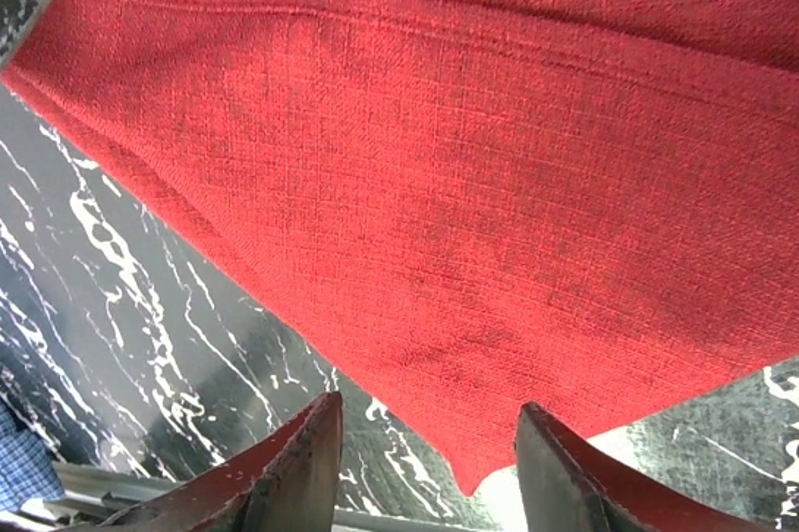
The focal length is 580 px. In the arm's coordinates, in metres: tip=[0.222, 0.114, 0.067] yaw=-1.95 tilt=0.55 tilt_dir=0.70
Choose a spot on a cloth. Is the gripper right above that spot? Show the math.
Cloth: at (594, 197)
Spot straight below the gripper: (496, 316)
Error right in the image ≈ 0.024 m
Error up in the image ≈ 0.044 m
Image right, in the arm's axes = (cos(yaw), sin(yaw)) = (cos(-1.95), sin(-1.95)) = (-0.370, -0.929)
Image up, in the arm's axes = (-sin(yaw), cos(yaw)) = (0.929, -0.370)
Move = error right × image right + error up × image up = 0.024 × (-0.370, -0.929) + 0.044 × (0.929, -0.370) = (0.032, -0.039) m
New position = tip + move = (0.222, 0.114) + (0.032, -0.039) = (0.254, 0.075) m
Length of the move = √(0.032² + (-0.039)²) = 0.050 m
Lined up (within 0.02 m)? 0.050 ≥ 0.02, so no
